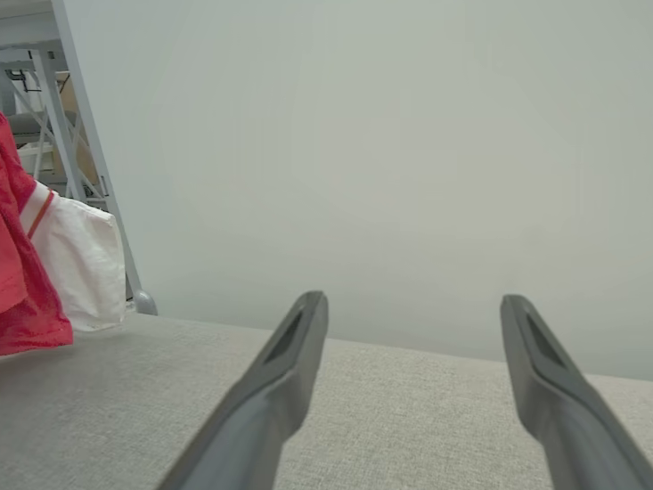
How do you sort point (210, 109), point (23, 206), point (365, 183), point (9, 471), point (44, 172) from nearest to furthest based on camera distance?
point (9, 471)
point (23, 206)
point (365, 183)
point (210, 109)
point (44, 172)

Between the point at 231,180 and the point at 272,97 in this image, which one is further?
the point at 231,180

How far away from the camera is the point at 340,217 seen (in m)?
0.61

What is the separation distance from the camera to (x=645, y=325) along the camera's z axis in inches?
18.12

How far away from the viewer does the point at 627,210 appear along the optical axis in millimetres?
432

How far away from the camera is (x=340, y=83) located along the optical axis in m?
0.54

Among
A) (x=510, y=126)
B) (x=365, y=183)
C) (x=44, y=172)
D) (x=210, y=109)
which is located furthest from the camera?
(x=44, y=172)

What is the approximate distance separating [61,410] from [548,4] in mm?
551

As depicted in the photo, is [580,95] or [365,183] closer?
[580,95]

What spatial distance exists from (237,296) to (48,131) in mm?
2148

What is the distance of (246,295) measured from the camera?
2.454 ft

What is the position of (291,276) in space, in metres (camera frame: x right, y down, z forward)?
(-0.051, 0.049, 0.688)

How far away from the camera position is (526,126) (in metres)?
0.45

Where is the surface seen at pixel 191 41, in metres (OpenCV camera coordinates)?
(-0.174, -0.268, 0.620)

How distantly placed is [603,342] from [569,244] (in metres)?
0.14

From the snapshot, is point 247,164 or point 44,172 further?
point 44,172

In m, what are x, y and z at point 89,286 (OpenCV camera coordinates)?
(-0.213, 0.038, 0.433)

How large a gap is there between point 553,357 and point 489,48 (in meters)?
0.45

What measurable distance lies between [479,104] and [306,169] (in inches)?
9.63

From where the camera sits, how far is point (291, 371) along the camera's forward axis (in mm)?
86

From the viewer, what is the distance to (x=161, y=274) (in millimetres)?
829

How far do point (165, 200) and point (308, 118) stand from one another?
307mm

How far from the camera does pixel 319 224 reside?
0.63 m
